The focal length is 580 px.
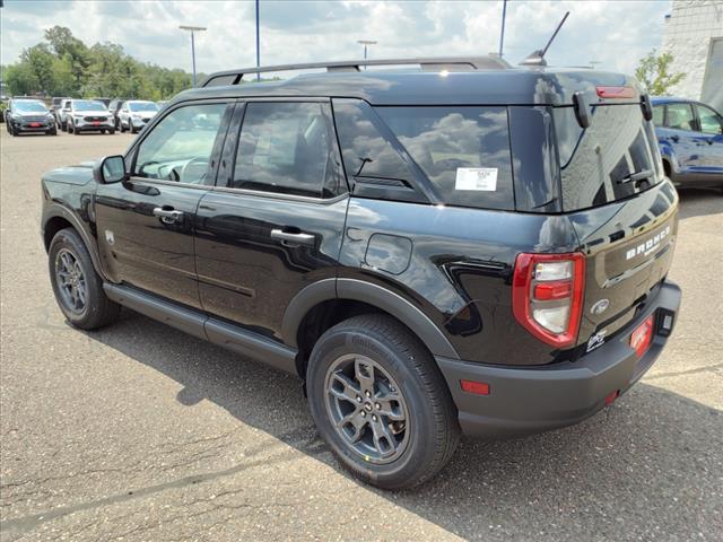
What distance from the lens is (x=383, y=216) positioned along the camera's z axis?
95.8 inches

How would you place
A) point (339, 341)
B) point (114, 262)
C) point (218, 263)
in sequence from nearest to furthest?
point (339, 341) < point (218, 263) < point (114, 262)

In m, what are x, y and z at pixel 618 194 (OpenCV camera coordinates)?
(1.08, -0.32, 2.42)

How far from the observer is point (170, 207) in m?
3.39

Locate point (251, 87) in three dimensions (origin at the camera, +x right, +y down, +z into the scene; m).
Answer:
(-0.60, -1.00, 3.13)

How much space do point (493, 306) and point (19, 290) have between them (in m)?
4.96

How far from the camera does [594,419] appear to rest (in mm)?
3195

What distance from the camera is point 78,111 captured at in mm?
30047

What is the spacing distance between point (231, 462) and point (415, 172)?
1696 mm

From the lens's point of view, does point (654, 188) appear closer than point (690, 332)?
Yes

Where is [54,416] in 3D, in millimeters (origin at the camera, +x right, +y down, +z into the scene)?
(-1763, 834, 3311)

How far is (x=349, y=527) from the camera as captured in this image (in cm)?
244

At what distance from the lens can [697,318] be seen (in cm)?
463

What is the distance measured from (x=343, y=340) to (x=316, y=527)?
0.80 m

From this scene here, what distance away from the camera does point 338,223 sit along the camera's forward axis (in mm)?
2576

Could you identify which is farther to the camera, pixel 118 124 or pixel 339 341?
pixel 118 124

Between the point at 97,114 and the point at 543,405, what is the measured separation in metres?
32.4

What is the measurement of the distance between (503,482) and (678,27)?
19.0 metres

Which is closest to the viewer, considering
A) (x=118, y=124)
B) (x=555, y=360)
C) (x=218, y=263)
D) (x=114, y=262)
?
(x=555, y=360)

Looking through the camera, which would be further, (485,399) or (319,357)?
(319,357)

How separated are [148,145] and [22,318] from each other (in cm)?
209

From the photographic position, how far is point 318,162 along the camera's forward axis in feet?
9.11

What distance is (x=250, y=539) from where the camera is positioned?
93.5 inches
